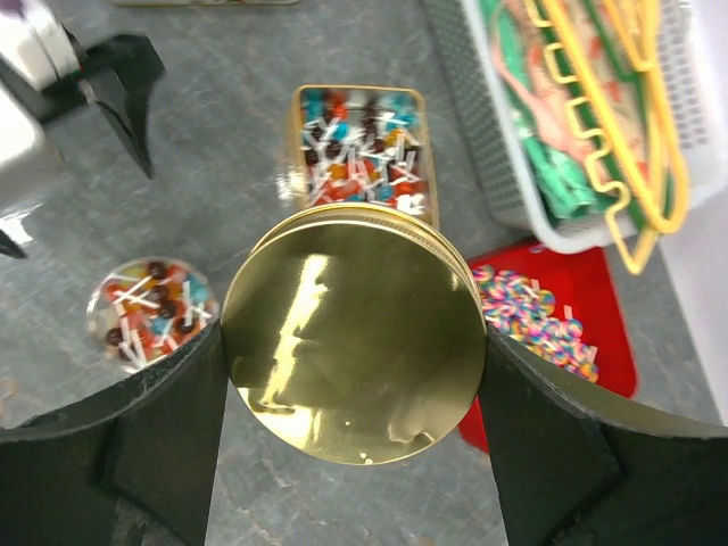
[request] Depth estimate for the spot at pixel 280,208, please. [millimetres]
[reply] It's roughly 394 millimetres from the lens.
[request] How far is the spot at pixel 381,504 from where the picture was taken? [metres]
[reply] Approximately 0.413 metres.
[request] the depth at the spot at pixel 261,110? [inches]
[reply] The spot at pixel 261,110 sits about 15.5 inches away.
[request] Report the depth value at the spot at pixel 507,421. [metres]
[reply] The camera is 0.117 metres from the spot at pixel 507,421.
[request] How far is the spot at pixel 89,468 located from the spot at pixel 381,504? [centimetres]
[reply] ~39.6 centimetres
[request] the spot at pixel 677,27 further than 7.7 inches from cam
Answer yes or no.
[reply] yes
